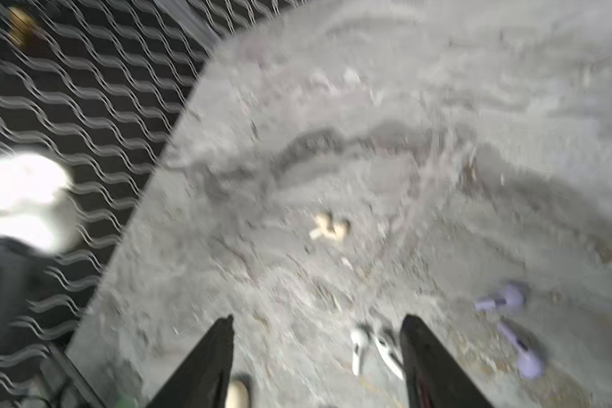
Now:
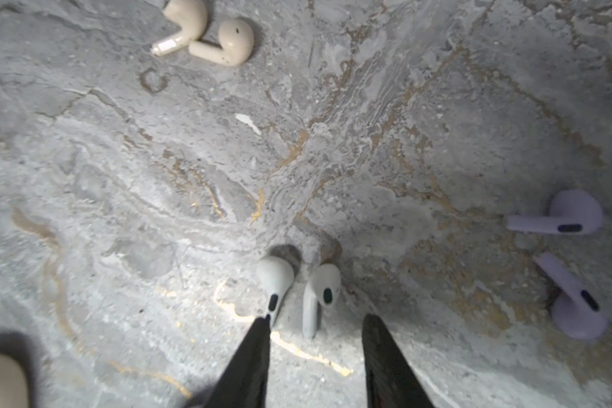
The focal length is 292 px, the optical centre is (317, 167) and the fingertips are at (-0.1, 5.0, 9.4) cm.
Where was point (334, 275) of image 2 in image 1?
[387, 338]
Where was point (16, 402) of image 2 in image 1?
out of view
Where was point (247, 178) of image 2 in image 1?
[346, 289]
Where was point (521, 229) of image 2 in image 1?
[483, 307]
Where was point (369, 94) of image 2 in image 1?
[398, 244]
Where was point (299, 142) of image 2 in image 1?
[369, 269]
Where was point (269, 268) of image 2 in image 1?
[356, 333]
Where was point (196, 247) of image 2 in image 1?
[325, 326]
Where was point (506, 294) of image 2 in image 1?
[487, 352]
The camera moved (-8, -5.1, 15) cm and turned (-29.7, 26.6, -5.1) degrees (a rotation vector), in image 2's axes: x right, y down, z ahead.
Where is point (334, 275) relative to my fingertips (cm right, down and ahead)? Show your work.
In image 1: (387, 338)
Lens distortion: small, but non-square pixels can throw off triangulation
Depth by eye: about 12.5 cm
Right of the camera: about 0.7 cm
Down from the camera: about 4.3 cm
Offset = (right, down, depth) - fingertips = (0.7, 4.3, 12.5) - (-0.1, 5.0, 9.4) = (0.8, -0.7, 3.1) cm
Would closing now pinch that exact spot? no
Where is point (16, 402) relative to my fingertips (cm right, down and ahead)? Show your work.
In image 1: out of view, so can't triangulate
Depth by eye: about 13.4 cm
Right of the camera: about -13.8 cm
Down from the camera: about 10.2 cm
Offset = (right, down, depth) - fingertips = (-13.8, 10.2, 13.4) - (-0.1, 5.0, 9.4) = (-13.7, 5.2, 4.0) cm
Would closing now pinch that exact spot? no
